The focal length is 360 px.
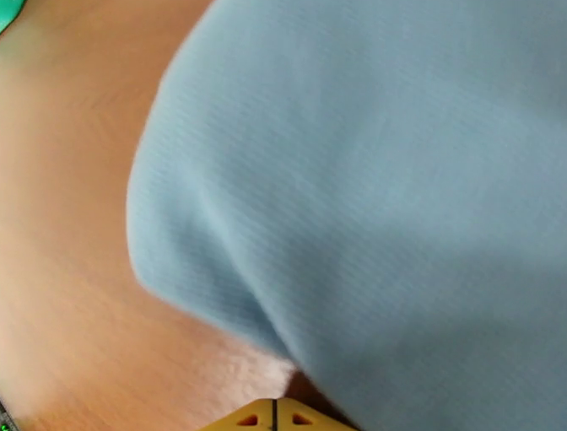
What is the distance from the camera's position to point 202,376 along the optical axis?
0.336ft

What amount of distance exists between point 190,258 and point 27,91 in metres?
0.198

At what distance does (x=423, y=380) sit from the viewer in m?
0.074

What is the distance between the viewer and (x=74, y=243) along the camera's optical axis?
0.451ft

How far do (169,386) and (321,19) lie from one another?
0.124m

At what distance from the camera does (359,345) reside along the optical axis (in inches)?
3.17

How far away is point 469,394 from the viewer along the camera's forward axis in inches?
2.72

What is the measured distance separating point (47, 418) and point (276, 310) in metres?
0.229

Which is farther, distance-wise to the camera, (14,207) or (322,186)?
(14,207)

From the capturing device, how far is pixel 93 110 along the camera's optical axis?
13.3 centimetres

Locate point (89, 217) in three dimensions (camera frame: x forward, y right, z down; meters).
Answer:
(0.131, -0.081, 0.000)

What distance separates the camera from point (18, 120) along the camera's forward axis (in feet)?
0.615

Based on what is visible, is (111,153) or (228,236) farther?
(111,153)

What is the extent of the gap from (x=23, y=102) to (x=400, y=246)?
249 mm

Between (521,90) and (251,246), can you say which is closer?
(521,90)

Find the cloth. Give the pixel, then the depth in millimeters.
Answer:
(425, 165), 79 millimeters

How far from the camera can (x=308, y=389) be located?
86 mm

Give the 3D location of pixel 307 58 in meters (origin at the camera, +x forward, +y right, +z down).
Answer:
(0.084, 0.006, -0.040)
